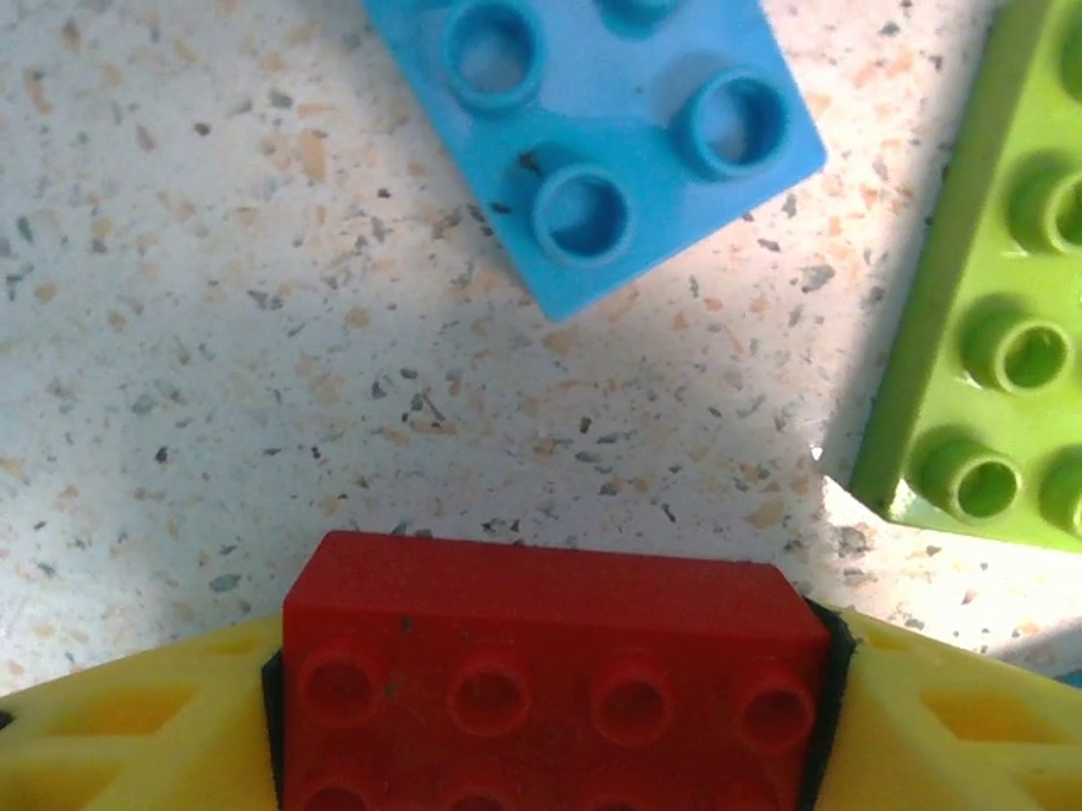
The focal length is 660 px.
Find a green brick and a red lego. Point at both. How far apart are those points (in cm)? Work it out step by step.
Green brick: pixel (971, 451), depth ≈ 7.8 cm
Red lego: pixel (467, 676), depth ≈ 7.1 cm
Offset in the image plane ≈ 6.4 cm
Depth offset = 7.8 − 7.1 = 0.7 cm
Total distance = √(offset in the image plane² + depth offset²) = √(6.4² + 0.7²) = 6.4 cm
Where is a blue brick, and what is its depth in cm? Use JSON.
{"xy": [611, 127], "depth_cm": 6.1}
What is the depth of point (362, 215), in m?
0.081
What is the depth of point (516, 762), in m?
0.076
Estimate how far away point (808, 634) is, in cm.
7.7
